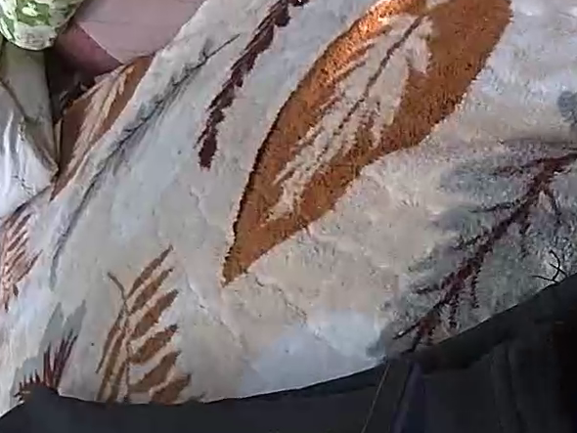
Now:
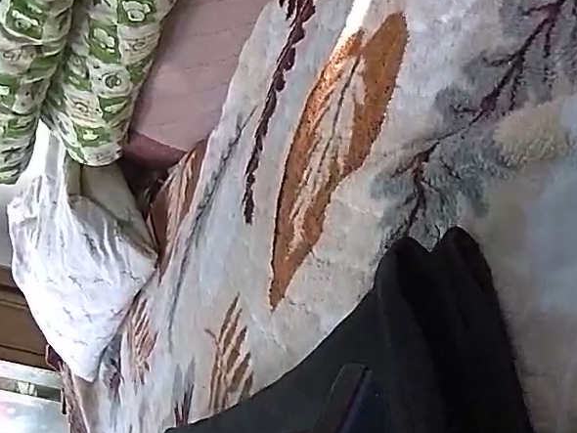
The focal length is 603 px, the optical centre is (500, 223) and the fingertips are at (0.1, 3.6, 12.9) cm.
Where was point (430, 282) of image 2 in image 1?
out of view
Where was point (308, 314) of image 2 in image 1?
[287, 304]
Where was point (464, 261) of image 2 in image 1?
out of view
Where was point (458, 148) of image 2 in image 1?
out of view
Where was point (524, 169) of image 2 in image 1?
out of view
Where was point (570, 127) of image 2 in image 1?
out of view
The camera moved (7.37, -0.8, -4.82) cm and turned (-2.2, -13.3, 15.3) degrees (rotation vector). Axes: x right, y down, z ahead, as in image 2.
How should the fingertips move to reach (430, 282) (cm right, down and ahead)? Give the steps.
In image 1: out of view, so can't triangulate
Estimated depth ≈ 17.4 cm
Right of the camera = (x - centre x) · depth / focal length = (430 - 500) · 17.4 / 603 = -2.0 cm
Down from the camera = (y - centre y) · depth / focal length = (282 - 223) · 17.4 / 603 = 1.7 cm
Offset = (right, down, depth) - fingertips = (-2.0, 1.7, 17.4) - (0.1, 3.6, 12.9) = (-2.1, -1.9, 4.5) cm
Between the fingers? no
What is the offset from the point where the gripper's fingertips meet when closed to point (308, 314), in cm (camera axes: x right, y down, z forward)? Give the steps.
In image 1: (287, 304)
Lens distortion: small
Without the rotation = (287, 304) rotated by (2.2, 13.3, -15.3) degrees = (458, 310)
Parallax in x = 458 - 308 = 150 px
Pixels from centre = 458 - 500 = -42 px
Depth = (focal length · move right - pixels from centre · move ahead) / parallax = (603 · 7.37 - (-42) · (-4.82)) / 150 = (4444.11 - 202.44) / 150 = 4241.67 / 150 = 28.3 cm
Right of the camera ≈ -9.4 cm
Down from the camera ≈ 4.5 cm
Offset = (right, down, depth) - fingertips = (-9.4, 4.5, 28.3) - (0.1, 3.6, 12.9) = (-9.5, 0.9, 15.4) cm
Between the fingers? no
